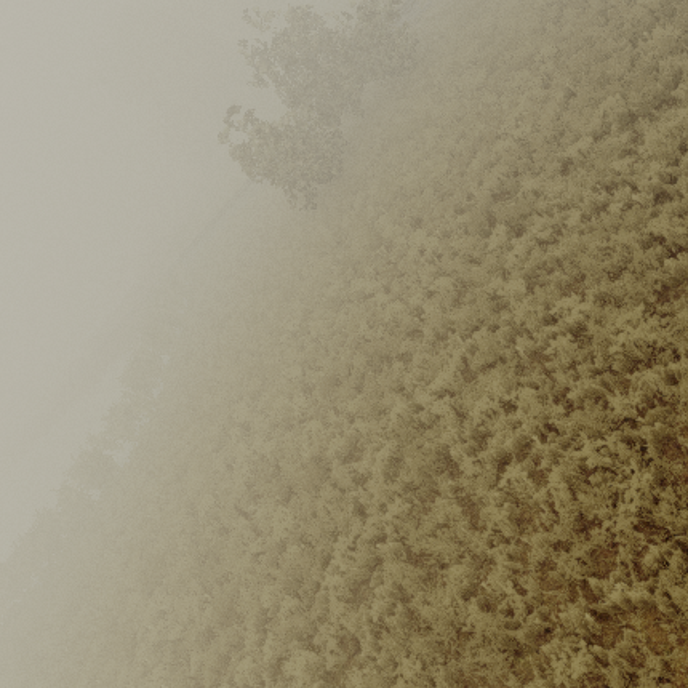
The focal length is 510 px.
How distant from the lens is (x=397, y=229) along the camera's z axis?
15791 mm

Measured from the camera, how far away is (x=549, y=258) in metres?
10.6

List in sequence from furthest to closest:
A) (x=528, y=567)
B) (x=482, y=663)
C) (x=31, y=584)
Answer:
1. (x=31, y=584)
2. (x=528, y=567)
3. (x=482, y=663)

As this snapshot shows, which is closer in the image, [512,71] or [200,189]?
[512,71]

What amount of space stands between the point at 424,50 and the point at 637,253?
20.6 metres

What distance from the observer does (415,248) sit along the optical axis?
14065 millimetres

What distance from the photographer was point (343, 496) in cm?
1082

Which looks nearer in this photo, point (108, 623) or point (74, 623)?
point (108, 623)

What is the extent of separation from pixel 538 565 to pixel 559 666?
1.33 metres

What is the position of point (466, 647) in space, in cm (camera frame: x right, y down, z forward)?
(161, 410, 746)

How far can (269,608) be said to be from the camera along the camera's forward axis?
10917 mm

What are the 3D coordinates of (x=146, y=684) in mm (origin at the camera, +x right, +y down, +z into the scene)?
(-4774, 8080, 12202)

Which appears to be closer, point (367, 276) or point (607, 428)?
point (607, 428)

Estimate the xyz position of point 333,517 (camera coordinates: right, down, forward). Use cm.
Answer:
(-27, 334, 1019)

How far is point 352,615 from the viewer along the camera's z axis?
8921mm

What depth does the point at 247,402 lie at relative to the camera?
17311 mm

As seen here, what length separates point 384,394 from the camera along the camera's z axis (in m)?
11.6

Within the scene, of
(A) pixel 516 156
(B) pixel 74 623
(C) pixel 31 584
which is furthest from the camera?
(C) pixel 31 584

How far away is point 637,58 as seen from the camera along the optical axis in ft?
40.6

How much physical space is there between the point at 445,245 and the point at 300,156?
9941mm
